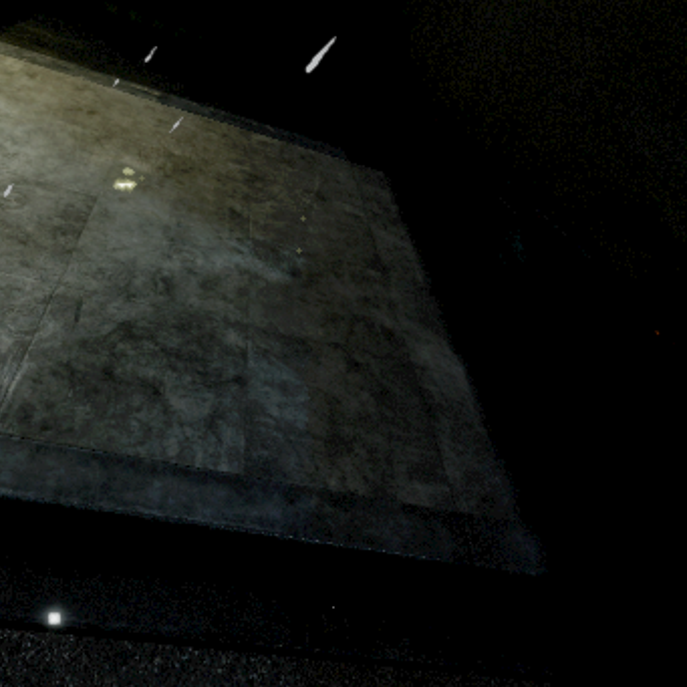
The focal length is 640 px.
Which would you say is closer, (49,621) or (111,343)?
(49,621)

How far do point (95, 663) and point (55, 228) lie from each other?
2.89 metres

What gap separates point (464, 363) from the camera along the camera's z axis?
509 cm

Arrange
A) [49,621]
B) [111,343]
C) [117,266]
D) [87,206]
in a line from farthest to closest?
[87,206], [117,266], [111,343], [49,621]

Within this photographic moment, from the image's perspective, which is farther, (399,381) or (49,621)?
(399,381)

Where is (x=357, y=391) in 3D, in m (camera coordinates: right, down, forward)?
(0.09, 0.29, 4.33)

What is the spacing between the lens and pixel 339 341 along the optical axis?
15.4 ft

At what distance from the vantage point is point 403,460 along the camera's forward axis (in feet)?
13.1

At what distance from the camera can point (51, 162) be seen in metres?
5.12

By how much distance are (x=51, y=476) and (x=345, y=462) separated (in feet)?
5.15

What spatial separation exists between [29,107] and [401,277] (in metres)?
3.82

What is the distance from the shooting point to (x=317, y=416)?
158 inches

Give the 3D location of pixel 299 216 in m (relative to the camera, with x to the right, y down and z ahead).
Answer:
(-0.43, -1.23, 6.01)

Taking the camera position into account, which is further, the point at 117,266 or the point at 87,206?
the point at 87,206

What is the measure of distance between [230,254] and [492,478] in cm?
253

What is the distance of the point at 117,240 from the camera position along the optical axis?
182 inches

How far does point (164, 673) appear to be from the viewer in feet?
9.41

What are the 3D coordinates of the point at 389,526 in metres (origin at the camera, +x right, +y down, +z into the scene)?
(0.24, 0.93, 3.54)

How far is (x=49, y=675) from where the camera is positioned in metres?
2.69

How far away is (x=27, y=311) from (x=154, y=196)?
1.91m

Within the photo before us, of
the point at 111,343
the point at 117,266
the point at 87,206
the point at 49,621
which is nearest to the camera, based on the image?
the point at 49,621

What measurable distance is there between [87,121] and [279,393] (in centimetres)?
372

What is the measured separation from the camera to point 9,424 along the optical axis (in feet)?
10.3
